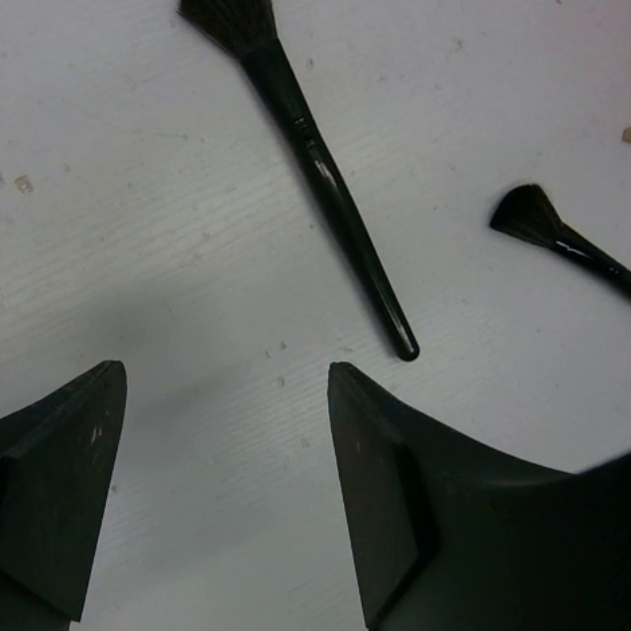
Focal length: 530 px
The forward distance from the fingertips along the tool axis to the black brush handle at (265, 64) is 13.6 cm.
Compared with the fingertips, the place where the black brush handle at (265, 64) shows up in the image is higher.
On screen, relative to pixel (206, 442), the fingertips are higher.
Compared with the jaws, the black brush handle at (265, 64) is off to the right.
